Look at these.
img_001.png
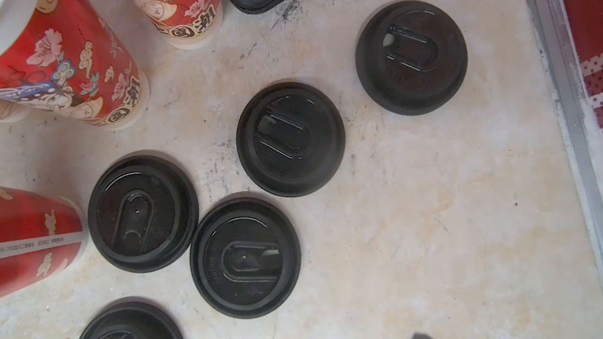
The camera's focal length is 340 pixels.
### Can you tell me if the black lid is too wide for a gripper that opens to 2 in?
Yes

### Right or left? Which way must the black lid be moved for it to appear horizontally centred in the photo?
left

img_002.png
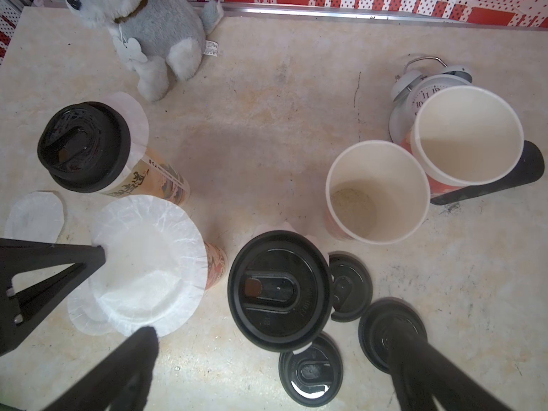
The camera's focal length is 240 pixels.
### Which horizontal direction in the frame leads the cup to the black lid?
left

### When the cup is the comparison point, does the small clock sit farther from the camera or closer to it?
farther

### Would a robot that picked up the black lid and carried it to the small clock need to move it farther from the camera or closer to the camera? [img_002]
farther

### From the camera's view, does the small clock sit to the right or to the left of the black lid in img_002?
right

